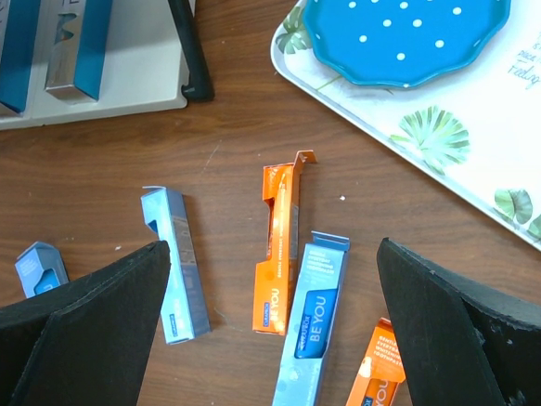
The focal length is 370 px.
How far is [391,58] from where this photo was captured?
359 millimetres

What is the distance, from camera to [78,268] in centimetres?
45.8

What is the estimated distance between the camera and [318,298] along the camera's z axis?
1.097ft

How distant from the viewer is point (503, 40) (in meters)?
0.339

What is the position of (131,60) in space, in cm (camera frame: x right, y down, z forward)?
(-17.3, -17.6, 45.3)

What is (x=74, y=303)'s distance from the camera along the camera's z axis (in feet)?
0.277

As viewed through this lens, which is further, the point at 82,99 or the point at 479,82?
the point at 82,99

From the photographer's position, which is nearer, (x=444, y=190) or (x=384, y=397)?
(x=384, y=397)

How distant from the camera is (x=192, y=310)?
36.7 cm

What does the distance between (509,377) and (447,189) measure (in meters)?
0.304

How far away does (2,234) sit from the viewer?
50.9 cm

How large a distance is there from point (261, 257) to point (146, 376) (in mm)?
188

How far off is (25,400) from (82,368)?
17 millimetres

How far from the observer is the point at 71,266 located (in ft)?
1.514

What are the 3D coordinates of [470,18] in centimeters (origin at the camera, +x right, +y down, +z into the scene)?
(18.9, -17.5, 34.0)

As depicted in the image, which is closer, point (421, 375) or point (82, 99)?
point (421, 375)

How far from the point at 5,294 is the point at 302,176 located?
431mm
